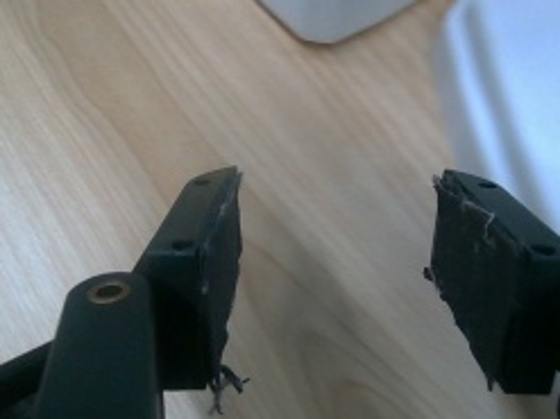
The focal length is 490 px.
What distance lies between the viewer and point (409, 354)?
0.13 meters

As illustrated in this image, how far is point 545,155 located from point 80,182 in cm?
12.8

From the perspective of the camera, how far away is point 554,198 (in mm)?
119

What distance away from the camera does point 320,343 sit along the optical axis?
5.16 inches

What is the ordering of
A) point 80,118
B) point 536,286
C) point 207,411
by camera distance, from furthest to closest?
point 80,118, point 207,411, point 536,286

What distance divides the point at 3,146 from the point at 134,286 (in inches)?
4.13

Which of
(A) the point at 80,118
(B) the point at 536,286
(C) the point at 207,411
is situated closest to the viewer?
(B) the point at 536,286

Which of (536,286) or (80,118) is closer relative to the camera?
(536,286)

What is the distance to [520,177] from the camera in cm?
12.5

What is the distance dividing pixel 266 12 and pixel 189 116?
4.9cm

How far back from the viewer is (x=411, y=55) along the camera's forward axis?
16.4cm

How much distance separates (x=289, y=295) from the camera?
135 mm

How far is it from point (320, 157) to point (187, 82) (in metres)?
0.05

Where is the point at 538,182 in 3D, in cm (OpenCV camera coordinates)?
(6.4, -0.7, 12.1)

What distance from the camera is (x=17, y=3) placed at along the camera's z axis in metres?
0.17

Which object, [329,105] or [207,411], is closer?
[207,411]

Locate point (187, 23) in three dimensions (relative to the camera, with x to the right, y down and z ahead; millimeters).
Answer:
(-32, -64, 167)

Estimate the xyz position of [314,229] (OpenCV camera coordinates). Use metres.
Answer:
(0.010, 0.006, 0.142)

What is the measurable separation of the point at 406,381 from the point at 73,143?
117 millimetres

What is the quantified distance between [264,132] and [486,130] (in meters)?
0.07

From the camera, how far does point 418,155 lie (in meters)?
0.15

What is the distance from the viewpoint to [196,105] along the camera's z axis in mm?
156
